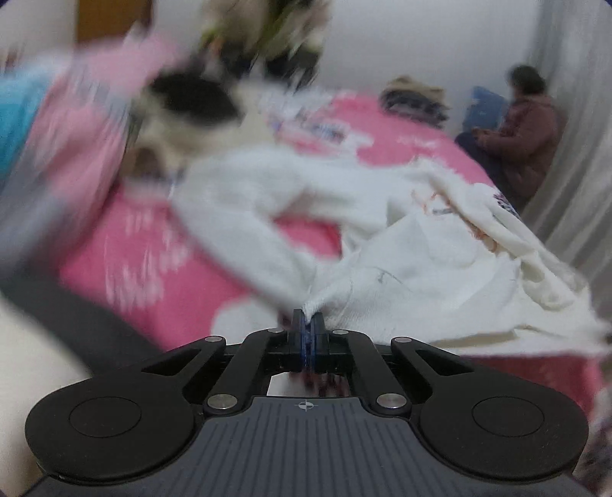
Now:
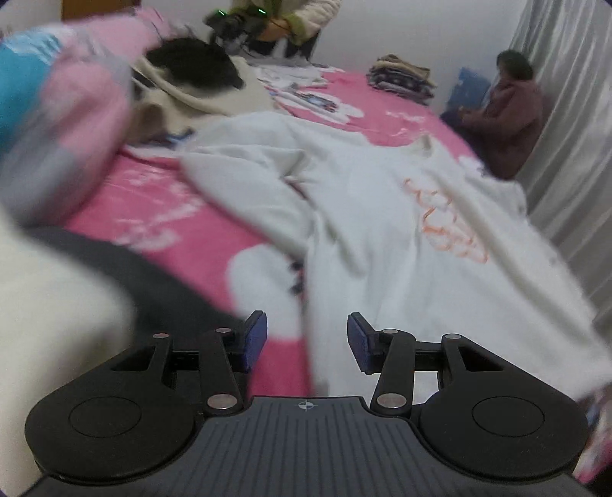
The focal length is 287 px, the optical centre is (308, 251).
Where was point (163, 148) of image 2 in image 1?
[157, 189]
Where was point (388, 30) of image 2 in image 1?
[399, 50]
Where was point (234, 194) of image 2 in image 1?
[223, 243]
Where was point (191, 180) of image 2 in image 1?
[181, 227]
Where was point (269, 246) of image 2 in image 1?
[257, 300]
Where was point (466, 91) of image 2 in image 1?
[481, 111]
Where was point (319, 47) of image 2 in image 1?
[331, 71]
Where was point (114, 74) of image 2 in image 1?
[107, 111]
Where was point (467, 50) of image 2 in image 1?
[479, 67]
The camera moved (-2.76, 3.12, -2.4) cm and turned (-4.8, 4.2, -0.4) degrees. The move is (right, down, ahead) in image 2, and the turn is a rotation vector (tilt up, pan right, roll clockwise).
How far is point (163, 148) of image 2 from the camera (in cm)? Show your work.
Match in image 1: (157, 189)
Lens distortion: too large to triangulate
Depth by eye: about 36.6 cm
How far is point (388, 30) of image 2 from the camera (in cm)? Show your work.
Match in image 1: (399, 50)
Lens distortion: too large to triangulate
Depth by eye: about 136.6 cm
